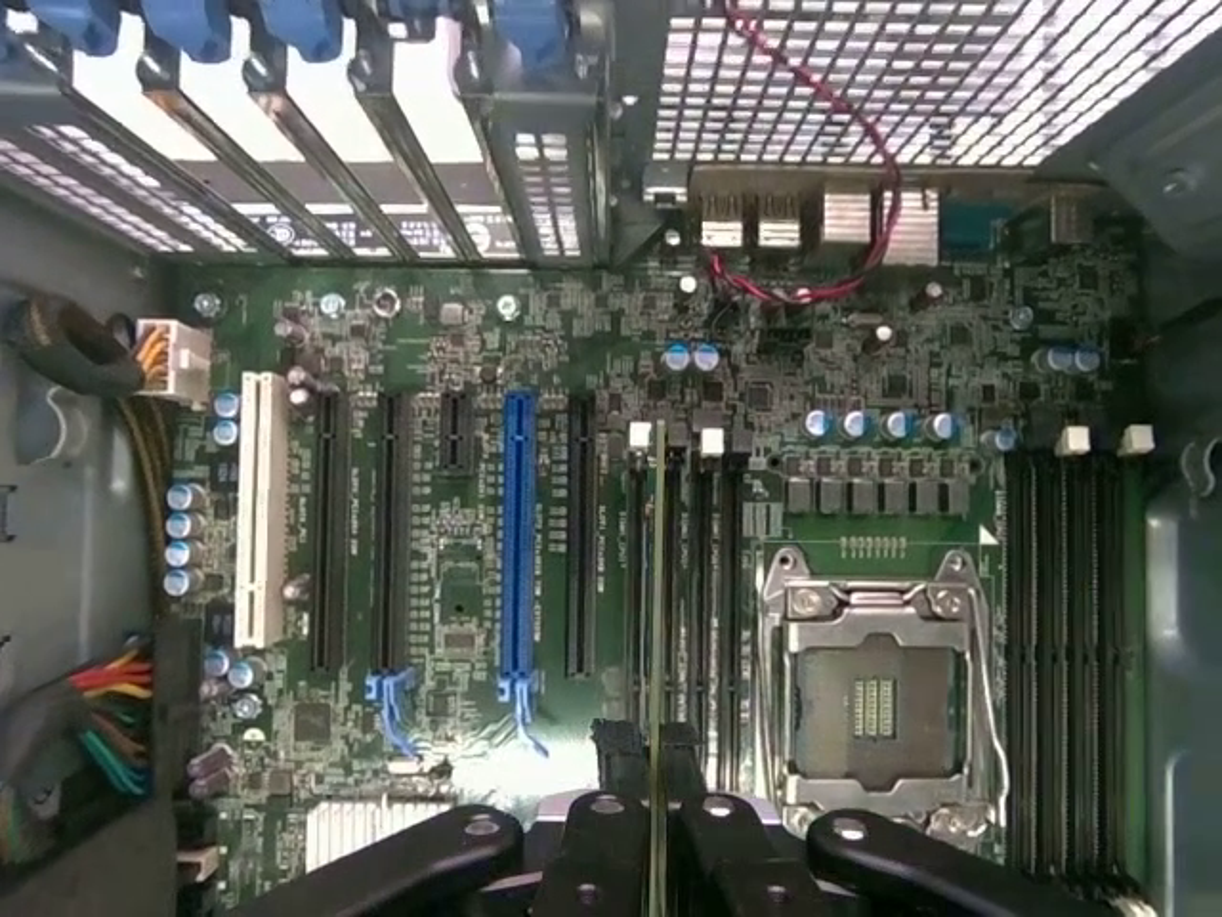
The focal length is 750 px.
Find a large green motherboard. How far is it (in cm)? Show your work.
Position in the image: (413, 354)
Opposite edges: (289, 584), (1105, 551)
Size in the image = √((1105 − 289)² + (584 − 551)²) = 817 px
Physical size ≈ 26.5 cm
Depth = focal length × physical size ÷ size in the image = 750 × 26.5 ÷ 817 = 24.3 cm
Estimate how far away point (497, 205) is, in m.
0.197
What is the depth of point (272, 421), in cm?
23.4
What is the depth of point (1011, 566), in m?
0.244
